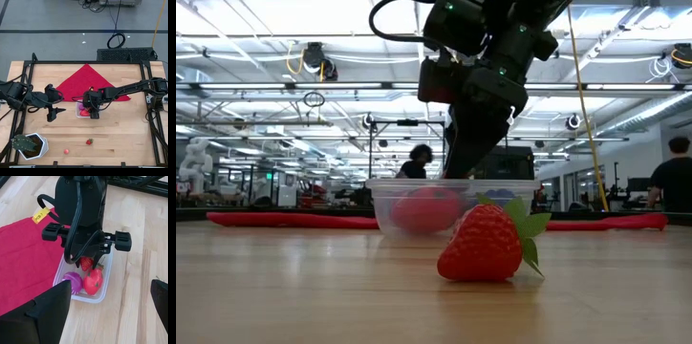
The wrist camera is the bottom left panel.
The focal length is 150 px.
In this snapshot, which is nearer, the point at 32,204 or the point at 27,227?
the point at 27,227

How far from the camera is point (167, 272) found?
0.424 metres

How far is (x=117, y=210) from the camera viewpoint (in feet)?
1.788

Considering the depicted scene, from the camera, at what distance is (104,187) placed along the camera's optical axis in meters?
0.223

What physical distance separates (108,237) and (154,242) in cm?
25.0

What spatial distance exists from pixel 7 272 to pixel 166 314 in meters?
0.411

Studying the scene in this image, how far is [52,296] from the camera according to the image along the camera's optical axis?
0.079m

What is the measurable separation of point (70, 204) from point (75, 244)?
73mm

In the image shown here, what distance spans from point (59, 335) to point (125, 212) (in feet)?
1.738

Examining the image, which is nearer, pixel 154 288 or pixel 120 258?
pixel 154 288

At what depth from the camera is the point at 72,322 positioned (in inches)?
14.05

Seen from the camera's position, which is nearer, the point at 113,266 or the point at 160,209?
the point at 113,266

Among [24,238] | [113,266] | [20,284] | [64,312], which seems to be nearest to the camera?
[64,312]

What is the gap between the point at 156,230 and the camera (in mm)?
504

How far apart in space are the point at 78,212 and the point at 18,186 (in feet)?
1.684

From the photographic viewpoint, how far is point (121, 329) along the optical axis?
1.147ft

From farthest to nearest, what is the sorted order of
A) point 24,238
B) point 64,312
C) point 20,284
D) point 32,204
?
point 32,204 > point 24,238 > point 20,284 > point 64,312

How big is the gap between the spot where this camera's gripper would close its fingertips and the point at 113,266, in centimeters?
32.9

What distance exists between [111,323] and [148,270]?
18.4 cm

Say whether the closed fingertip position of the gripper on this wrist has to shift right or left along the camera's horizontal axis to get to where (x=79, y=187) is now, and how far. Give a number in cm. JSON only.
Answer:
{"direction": "left", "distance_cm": 2.6}

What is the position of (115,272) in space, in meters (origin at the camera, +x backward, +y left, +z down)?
(-0.423, -0.090, 0.034)

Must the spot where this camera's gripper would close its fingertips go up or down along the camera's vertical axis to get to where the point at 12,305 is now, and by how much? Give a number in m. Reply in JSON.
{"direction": "down", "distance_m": 0.087}

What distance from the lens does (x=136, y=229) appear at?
1.652 feet

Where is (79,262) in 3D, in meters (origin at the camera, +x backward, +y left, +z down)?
(-0.361, 0.011, 0.006)

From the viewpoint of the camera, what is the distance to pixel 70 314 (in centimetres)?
36.6

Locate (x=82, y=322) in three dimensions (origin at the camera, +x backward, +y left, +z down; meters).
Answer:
(-0.357, 0.002, 0.148)

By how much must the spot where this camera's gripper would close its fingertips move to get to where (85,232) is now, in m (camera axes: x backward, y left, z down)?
(-0.139, 0.018, -0.064)
